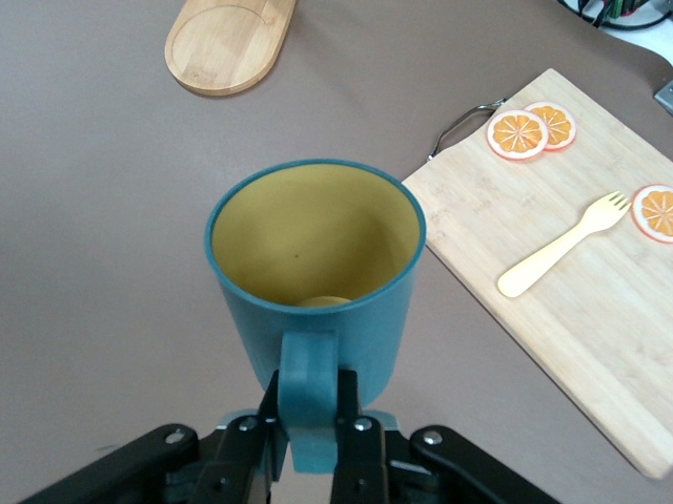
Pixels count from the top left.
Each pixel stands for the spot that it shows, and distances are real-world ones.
How far is the spot at (208, 137) located from the spot at (533, 300)? Tell me briefly. -> 379 mm or so.
depth from camera for the spot at (208, 137)
Tell me briefly. -> The camera is 458 mm from the spot at (208, 137).
What's the range from the camera to the spot at (172, 68)? Tell me briefly. -> 476 mm from the camera.
What's the distance from my viewpoint to the spot at (533, 300)? Tell me briefly. -> 368 mm.
What distance separates the spot at (531, 425) from the camera? Tell me briefly. -> Around 353 mm.
